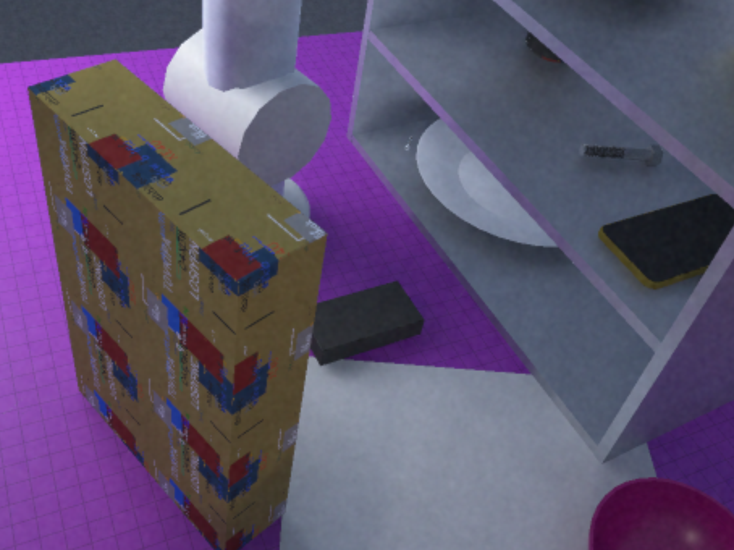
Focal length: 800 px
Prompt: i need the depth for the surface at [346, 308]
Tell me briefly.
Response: Estimated at 77 centimetres.

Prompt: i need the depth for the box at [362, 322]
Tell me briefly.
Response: Estimated at 76 centimetres.

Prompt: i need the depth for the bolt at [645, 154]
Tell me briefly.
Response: Estimated at 77 centimetres.

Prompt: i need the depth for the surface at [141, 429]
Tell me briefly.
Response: Estimated at 62 centimetres.

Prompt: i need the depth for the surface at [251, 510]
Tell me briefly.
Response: Estimated at 59 centimetres.

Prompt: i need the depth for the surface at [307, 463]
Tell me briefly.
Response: Estimated at 68 centimetres.

